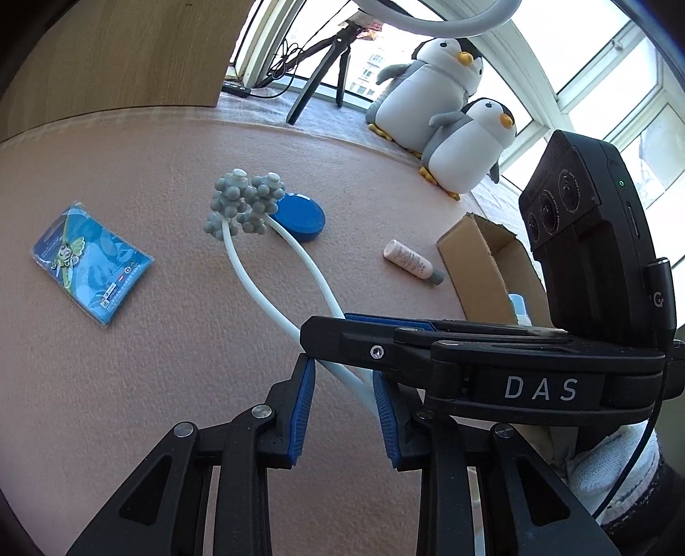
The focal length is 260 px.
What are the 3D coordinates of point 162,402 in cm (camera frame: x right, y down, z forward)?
(-10.4, 6.3, 11.5)

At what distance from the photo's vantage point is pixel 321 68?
0.282 meters

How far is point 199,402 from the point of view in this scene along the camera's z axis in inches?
5.00

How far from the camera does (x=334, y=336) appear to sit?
0.098 metres

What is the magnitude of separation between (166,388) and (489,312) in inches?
11.70

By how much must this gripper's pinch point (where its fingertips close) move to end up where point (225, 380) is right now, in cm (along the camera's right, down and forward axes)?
(-7.1, 1.9, 1.1)

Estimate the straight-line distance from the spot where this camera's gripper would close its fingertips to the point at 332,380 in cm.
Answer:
5.3

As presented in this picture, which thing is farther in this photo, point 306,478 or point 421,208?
point 421,208

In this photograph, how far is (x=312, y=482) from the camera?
0.133m

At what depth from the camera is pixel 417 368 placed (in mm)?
74

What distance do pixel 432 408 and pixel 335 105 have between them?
0.561 m

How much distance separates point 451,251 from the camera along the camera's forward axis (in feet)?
1.007

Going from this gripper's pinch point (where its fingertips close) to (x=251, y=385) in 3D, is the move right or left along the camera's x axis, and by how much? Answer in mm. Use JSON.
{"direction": "left", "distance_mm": 57}

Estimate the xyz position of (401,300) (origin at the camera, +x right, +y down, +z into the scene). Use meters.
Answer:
(0.054, 0.009, 0.246)

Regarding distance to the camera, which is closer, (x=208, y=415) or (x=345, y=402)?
(x=208, y=415)

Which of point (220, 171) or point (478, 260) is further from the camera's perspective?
point (478, 260)

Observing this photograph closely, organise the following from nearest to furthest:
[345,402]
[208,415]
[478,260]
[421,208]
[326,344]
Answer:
[326,344], [208,415], [345,402], [478,260], [421,208]

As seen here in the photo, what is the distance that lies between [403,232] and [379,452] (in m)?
0.238

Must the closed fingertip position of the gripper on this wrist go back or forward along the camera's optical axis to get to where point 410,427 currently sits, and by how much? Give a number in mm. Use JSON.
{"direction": "back", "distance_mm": 57}

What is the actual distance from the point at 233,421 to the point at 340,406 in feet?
0.359

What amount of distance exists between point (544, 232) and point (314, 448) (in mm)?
184

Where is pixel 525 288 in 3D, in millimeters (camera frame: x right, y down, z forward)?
(295, -5, 356)

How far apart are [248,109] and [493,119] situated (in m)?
0.390

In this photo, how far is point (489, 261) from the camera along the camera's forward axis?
0.255 m

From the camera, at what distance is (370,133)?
0.438 meters

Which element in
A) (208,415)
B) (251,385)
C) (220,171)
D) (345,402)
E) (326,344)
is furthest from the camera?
(220,171)

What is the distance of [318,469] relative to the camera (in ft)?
0.457
